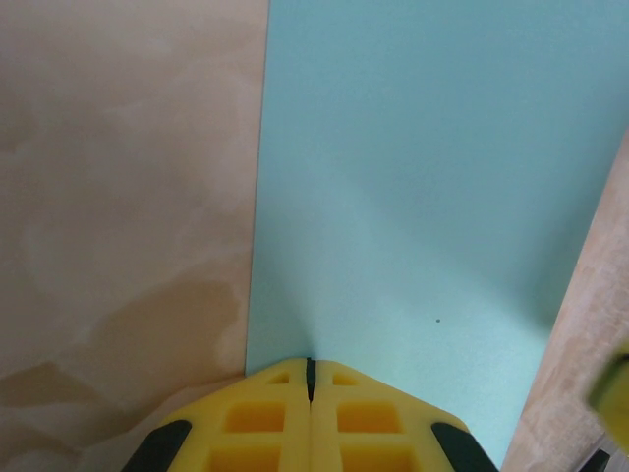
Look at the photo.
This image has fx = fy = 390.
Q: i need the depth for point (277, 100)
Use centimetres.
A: roughly 6.8 centimetres
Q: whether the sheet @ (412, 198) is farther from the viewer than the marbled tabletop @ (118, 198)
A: yes
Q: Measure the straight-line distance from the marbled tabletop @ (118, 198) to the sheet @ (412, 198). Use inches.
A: roughly 2.7 inches
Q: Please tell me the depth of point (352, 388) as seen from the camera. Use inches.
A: roughly 2.9 inches
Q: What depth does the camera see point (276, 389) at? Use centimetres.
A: roughly 7.4 centimetres
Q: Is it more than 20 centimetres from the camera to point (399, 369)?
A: no
